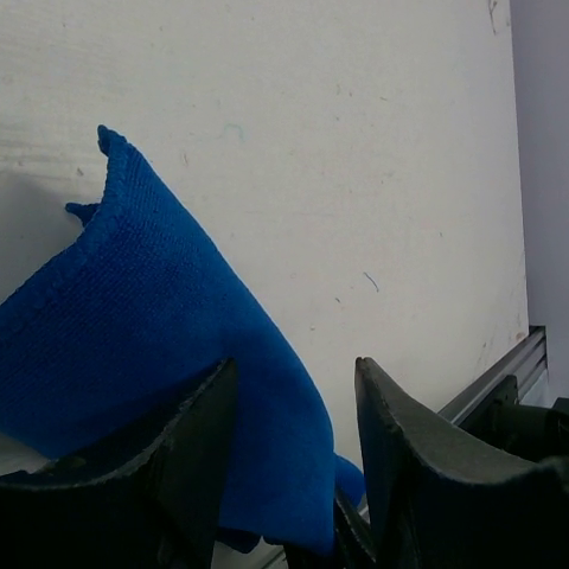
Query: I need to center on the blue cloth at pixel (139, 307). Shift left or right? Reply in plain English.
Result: Aligning the TCP with the blue cloth at pixel (139, 307) requires a shift to the left.
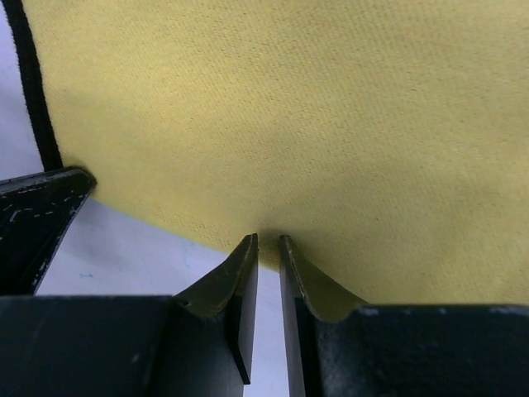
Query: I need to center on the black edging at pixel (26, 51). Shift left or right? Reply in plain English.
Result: Aligning the TCP with the black edging at pixel (26, 51) requires a shift to the left.
